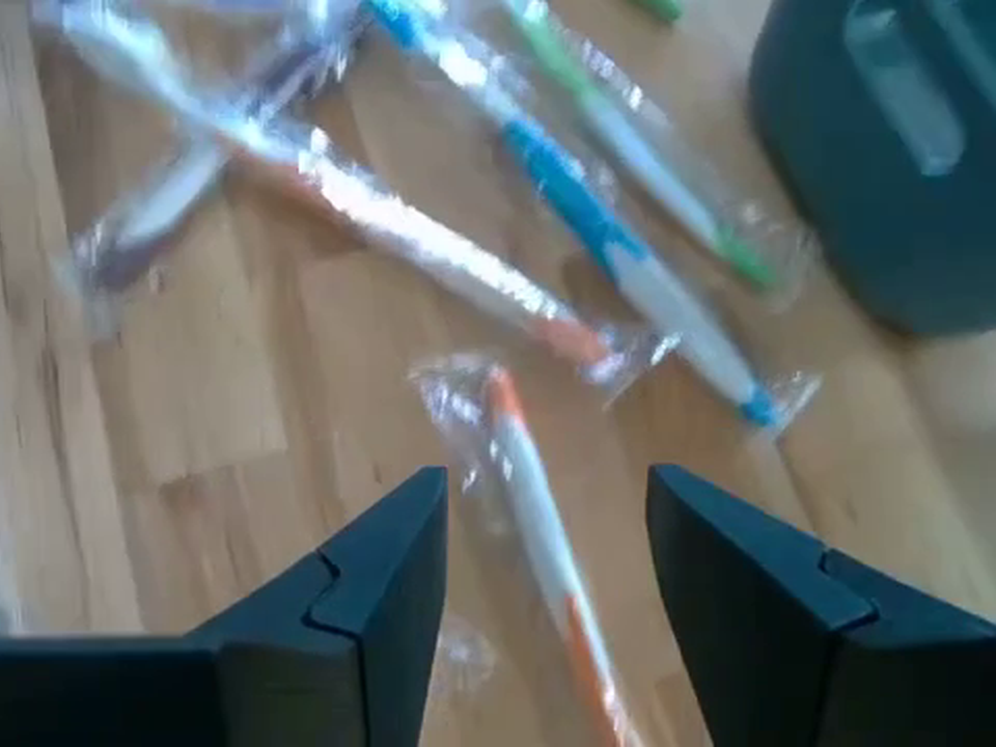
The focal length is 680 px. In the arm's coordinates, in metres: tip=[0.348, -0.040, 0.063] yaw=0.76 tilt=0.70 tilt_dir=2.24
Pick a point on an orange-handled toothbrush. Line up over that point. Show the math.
Orange-handled toothbrush: pixel (534, 509)
Going straight down, the gripper lands at: (516, 535)
Error right in the picture ≈ 0.005 m
Error up in the picture ≈ 0.006 m
Picture right, in the arm's axes = (cos(yaw), sin(yaw)) = (cos(0.76), sin(0.76)) = (0.725, 0.689)
Picture up, in the arm's axes = (-sin(yaw), cos(yaw)) = (-0.689, 0.725)
Move = error right * picture right + error up * picture up = 0.005 * (0.725, 0.689) + 0.006 * (-0.689, 0.725) = (-0.001, 0.008) m
Goal = tip + move = (0.348, -0.040) + (-0.001, 0.008) = (0.347, -0.032) m
Distance to move = sqrt((-0.001)^2 + 0.008^2) = 0.008 m
Lined up before the move (within 0.02 m)? 0.008 < 0.02, so yes
